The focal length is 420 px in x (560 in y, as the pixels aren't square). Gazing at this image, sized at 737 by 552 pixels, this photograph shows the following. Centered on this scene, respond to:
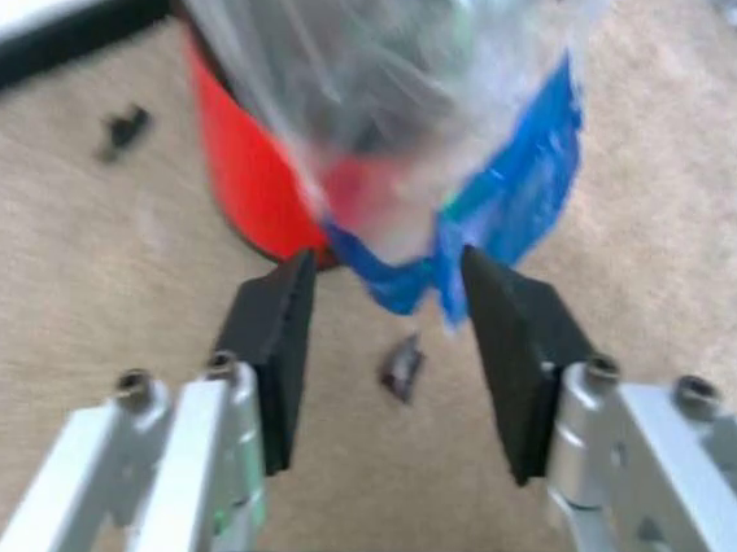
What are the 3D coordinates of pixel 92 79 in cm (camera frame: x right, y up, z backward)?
(-32.3, 17.3, -48.4)

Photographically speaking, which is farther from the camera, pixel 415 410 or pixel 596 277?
pixel 596 277

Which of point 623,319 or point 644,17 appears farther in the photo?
point 644,17

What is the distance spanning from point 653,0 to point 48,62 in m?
0.911

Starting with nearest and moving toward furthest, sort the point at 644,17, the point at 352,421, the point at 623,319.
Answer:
the point at 352,421
the point at 623,319
the point at 644,17

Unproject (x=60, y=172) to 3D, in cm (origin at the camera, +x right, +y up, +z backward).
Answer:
(-33.1, 8.3, -44.3)

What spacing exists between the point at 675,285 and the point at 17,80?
803mm

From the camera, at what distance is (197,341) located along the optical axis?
415 millimetres

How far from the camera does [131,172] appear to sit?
45.9 cm

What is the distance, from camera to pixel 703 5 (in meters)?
0.753

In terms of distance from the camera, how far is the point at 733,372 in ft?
1.693

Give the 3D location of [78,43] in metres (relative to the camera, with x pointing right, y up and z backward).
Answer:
(-0.332, 0.200, -0.473)

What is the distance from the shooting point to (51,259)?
41.3 centimetres

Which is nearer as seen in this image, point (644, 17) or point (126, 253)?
point (126, 253)

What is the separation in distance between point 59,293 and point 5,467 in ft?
0.403

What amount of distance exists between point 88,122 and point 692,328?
74.0 centimetres

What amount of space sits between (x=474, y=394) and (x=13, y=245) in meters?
0.482

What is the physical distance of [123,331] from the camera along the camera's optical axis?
1.330 ft

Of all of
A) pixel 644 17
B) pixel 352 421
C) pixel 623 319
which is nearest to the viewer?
pixel 352 421

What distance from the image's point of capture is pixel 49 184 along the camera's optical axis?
437 millimetres

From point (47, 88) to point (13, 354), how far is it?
235mm

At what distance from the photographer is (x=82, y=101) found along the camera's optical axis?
473 millimetres

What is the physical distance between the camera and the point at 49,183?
0.437m
